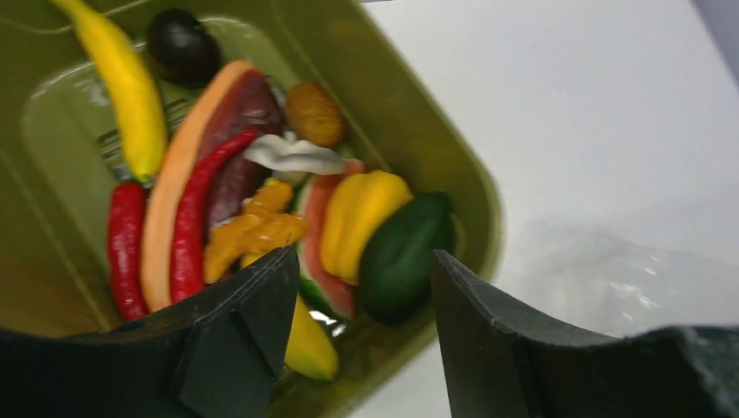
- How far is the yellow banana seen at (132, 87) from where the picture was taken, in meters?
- 0.321 meters
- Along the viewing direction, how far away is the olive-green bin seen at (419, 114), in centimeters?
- 26.1 centimeters
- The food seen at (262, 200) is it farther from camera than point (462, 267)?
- Yes
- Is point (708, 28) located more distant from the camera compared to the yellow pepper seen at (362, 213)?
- Yes
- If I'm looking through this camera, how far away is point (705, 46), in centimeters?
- 56.0 centimeters
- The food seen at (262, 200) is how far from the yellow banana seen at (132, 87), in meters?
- 0.159 meters
